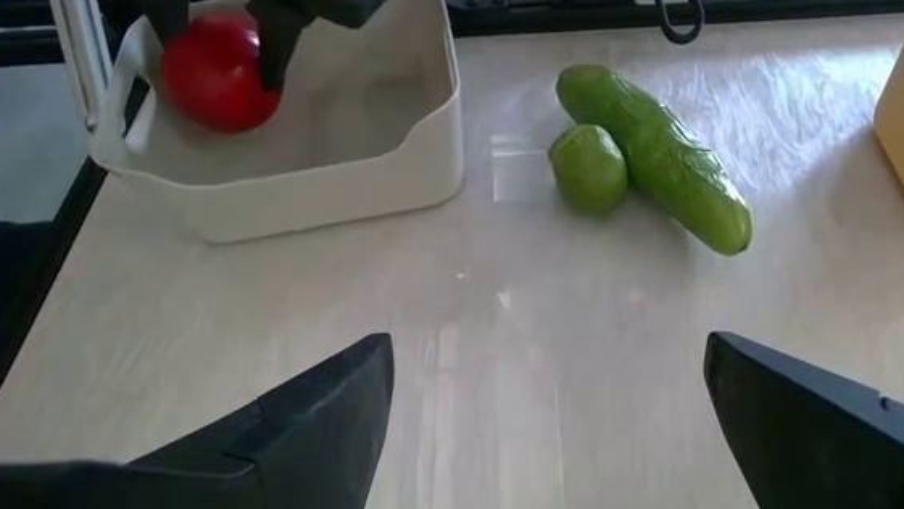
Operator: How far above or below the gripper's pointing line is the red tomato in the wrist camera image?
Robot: up 6.4 centimeters
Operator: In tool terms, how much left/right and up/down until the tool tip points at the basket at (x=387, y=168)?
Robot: left 8.0 centimeters, then up 0.2 centimeters
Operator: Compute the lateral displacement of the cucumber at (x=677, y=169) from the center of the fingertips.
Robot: right 8.5 centimeters
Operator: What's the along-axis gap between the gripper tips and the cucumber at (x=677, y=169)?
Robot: about 20.0 centimeters
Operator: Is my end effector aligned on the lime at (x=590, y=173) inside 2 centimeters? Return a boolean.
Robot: false
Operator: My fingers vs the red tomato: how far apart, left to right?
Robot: left 18.8 centimeters
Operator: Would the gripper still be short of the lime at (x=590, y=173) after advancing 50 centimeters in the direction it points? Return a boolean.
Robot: false
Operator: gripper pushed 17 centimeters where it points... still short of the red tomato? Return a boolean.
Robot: true
